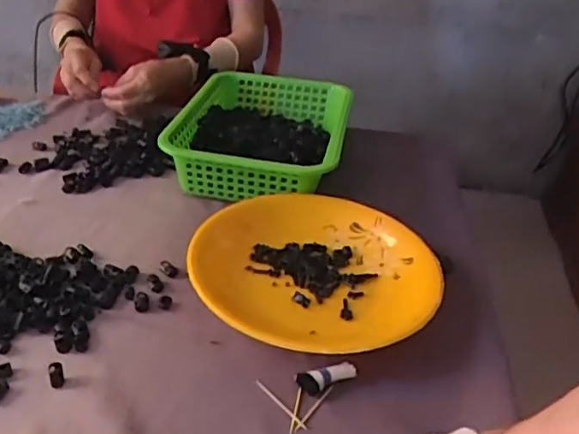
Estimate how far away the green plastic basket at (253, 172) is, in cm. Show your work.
Opposite edges: (158, 136), (345, 136)
True size ≈ 26.8 cm
Size in the image = 345 - 158 = 187 px
Focal length ≈ 570 px
Depth = focal length * true size / size in the image = 570 * 26.8 / 187 = 81.7 cm
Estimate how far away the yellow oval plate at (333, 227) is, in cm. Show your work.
Opposite edges: (187, 273), (443, 273)
True size ≈ 25.9 cm
Size in the image = 443 - 187 = 256 px
Depth = focal length * true size / size in the image = 570 * 25.9 / 256 = 57.7 cm
